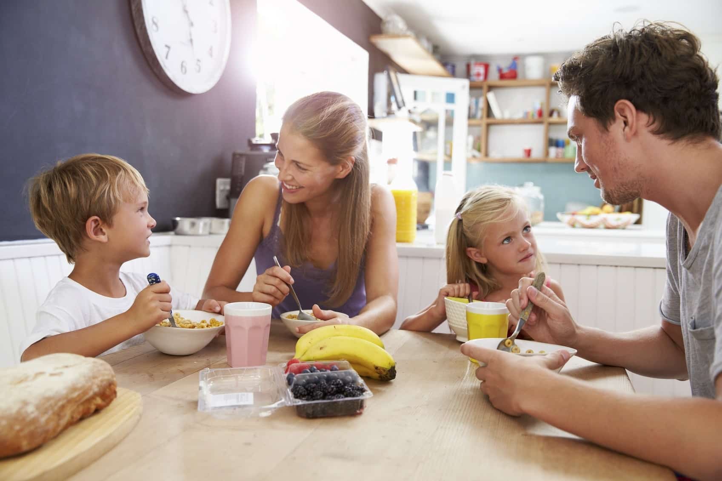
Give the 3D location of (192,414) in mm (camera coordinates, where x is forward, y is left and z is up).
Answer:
(830, 255, -263)

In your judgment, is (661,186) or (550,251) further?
(550,251)

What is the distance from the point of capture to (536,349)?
42.8 inches

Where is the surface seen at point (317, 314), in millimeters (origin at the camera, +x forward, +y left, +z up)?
(1279, 102, -173)

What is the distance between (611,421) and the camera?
2.41 feet

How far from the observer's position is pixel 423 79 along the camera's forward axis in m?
5.84

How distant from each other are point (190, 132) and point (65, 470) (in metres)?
2.31

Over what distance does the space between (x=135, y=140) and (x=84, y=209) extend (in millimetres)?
1105

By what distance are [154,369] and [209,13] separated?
222 cm

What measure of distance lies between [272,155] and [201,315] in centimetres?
160

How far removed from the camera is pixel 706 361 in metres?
1.02

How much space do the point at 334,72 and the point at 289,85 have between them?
30.0 inches

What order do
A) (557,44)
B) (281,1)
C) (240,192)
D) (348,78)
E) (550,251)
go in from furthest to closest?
(557,44)
(348,78)
(281,1)
(240,192)
(550,251)

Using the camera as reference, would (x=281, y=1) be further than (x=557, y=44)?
No

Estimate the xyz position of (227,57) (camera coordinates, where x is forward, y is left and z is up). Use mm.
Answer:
(2947, 716, 985)

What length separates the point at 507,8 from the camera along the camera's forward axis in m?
5.06

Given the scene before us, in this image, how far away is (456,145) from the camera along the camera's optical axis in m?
6.27

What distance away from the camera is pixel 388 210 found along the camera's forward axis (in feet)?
6.01

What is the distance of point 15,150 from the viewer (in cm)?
176

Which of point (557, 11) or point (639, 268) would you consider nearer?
point (639, 268)

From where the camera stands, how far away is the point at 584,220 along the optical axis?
4230mm

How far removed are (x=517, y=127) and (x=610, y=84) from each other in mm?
6385

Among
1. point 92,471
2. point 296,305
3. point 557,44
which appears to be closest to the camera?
point 92,471
